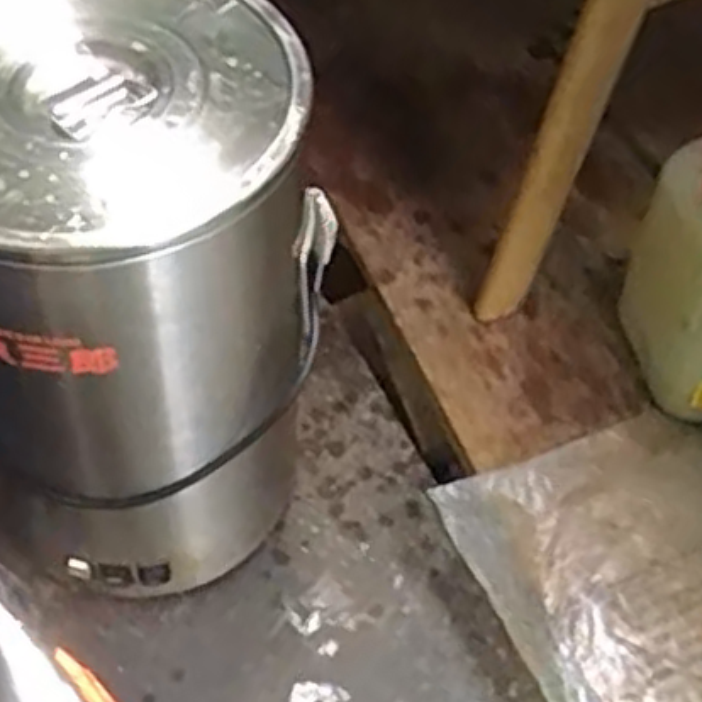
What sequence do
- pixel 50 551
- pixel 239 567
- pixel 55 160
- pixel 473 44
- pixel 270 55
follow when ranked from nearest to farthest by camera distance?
pixel 55 160 < pixel 270 55 < pixel 50 551 < pixel 239 567 < pixel 473 44

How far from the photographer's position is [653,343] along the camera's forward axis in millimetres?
1133

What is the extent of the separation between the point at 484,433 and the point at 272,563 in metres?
0.27

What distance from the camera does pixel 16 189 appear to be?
2.331 feet

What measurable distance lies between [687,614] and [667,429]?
20.1 cm

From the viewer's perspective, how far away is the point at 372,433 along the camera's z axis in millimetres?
1258

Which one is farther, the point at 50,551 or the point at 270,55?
the point at 50,551

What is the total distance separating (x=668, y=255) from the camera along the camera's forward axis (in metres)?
1.06

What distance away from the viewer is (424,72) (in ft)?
5.15

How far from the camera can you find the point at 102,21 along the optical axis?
2.678 ft

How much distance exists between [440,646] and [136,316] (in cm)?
52.8

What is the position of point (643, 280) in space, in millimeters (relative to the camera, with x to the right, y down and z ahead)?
(298, -71, 1123)

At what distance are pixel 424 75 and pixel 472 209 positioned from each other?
349mm

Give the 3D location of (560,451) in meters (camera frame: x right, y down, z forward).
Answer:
(0.216, 0.105, 1.126)

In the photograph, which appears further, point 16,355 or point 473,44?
point 473,44

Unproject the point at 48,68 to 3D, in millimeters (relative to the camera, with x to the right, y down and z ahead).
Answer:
(-215, -201, 763)

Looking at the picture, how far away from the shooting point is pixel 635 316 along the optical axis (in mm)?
1161

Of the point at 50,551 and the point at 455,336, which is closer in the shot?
the point at 50,551

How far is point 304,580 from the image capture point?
1.13 m

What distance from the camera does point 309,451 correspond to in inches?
48.48

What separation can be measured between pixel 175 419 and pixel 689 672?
20.90 inches

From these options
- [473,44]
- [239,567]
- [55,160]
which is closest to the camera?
[55,160]

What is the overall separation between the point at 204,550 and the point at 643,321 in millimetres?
511
